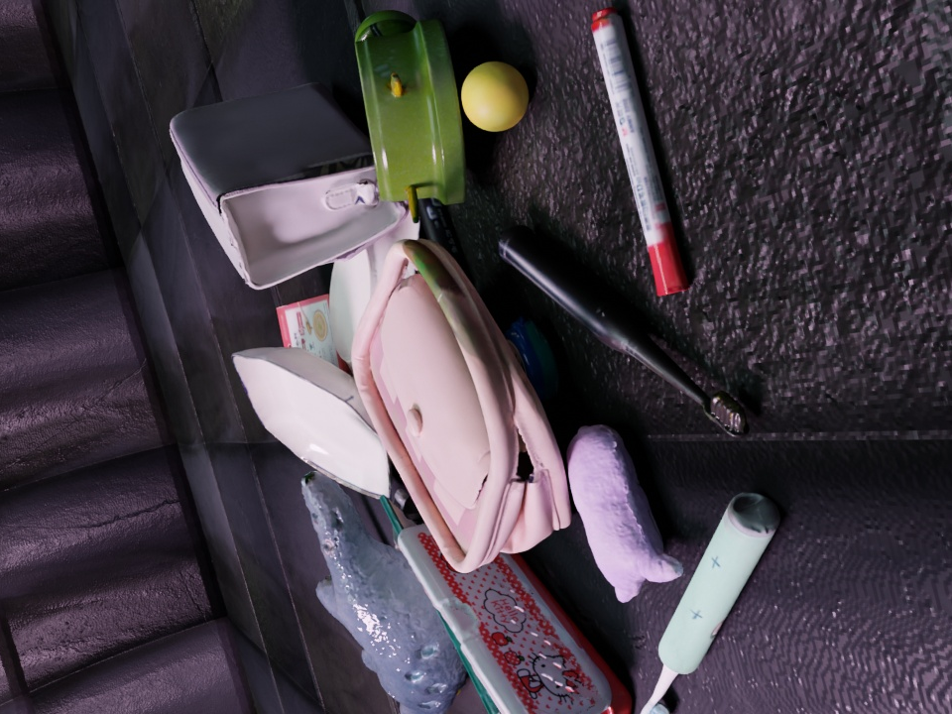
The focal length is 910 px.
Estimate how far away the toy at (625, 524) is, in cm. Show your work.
Opposite edges: (580, 427), (655, 582)
Real size ≈ 10.3 cm
Size in the image = √((655 − 580)² + (582 − 427)²) = 172 px
Distance from the camera = focal length × real size ÷ size in the image = 910 × 10.3 ÷ 172 = 54.5 cm
